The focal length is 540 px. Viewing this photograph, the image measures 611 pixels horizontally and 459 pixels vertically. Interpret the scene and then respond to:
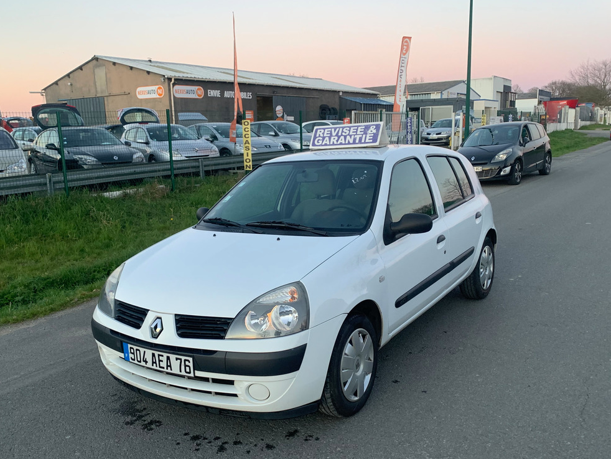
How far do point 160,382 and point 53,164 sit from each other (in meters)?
9.50

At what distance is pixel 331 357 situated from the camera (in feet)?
9.97

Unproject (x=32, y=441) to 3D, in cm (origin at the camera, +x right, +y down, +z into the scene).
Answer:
(-161, 125, 310)

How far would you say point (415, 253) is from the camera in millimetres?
3924

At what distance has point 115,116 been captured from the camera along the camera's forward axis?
1254cm

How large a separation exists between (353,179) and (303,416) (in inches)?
69.5

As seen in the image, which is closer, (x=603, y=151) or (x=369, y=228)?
(x=369, y=228)

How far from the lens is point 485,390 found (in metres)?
3.57

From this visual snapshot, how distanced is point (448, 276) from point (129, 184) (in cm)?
880

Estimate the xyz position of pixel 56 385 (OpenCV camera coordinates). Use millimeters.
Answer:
(-1796, 1124, 3815)

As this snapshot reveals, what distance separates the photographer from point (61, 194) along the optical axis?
31.6 ft

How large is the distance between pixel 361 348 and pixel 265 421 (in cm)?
75

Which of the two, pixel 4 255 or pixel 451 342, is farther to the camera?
pixel 4 255

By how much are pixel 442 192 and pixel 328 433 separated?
239 centimetres

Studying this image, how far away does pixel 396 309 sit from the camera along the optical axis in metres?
3.70

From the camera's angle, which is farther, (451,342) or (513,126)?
(513,126)

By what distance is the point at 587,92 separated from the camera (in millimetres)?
75337

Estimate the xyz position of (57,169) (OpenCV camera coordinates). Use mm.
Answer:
(-5026, -1222, 10860)

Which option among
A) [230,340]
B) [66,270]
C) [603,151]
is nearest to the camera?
[230,340]

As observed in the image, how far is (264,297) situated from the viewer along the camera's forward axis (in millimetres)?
2920

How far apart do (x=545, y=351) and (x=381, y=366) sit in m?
1.29

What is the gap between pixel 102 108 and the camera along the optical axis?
3558 cm

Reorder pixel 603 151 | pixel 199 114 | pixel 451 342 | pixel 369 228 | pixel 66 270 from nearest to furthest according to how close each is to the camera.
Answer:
pixel 369 228 → pixel 451 342 → pixel 66 270 → pixel 199 114 → pixel 603 151
